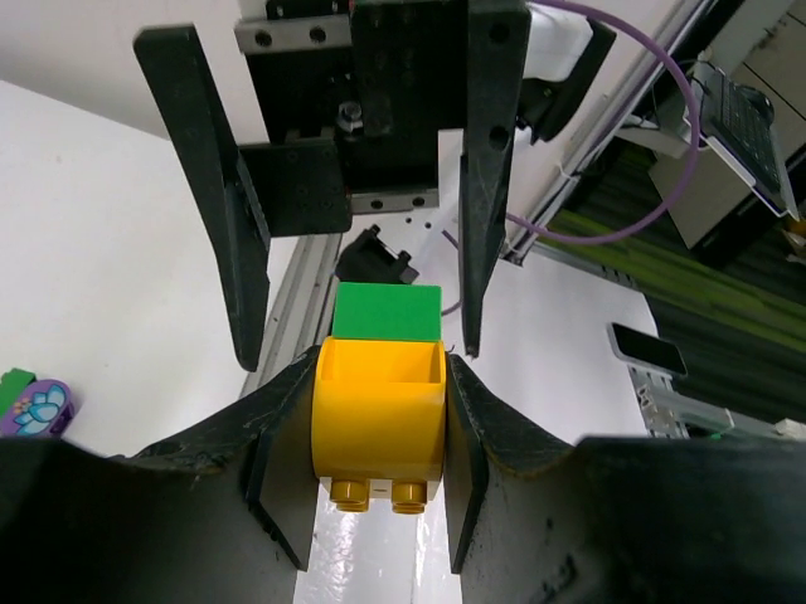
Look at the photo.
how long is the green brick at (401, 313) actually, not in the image roughly 3.0 centimetres
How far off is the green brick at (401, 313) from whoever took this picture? roughly 14.4 centimetres
